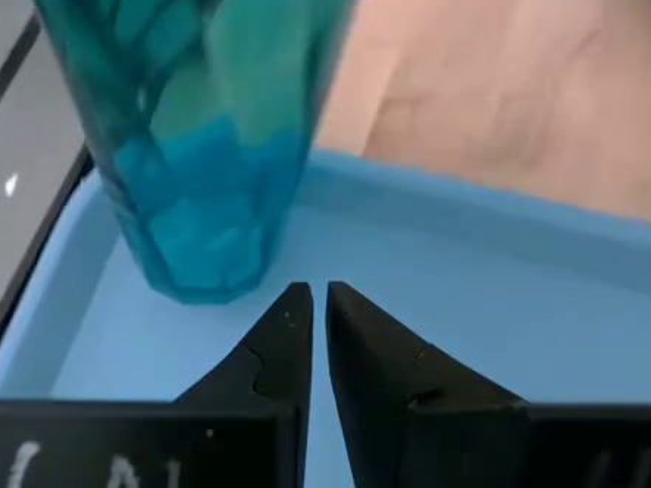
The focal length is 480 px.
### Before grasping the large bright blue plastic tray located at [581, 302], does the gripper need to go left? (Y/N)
N

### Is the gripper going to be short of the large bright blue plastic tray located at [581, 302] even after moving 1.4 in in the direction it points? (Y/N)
Y

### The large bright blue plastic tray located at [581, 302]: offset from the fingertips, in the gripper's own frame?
right by 4.4 in; down by 1.4 in; forward by 2.8 in

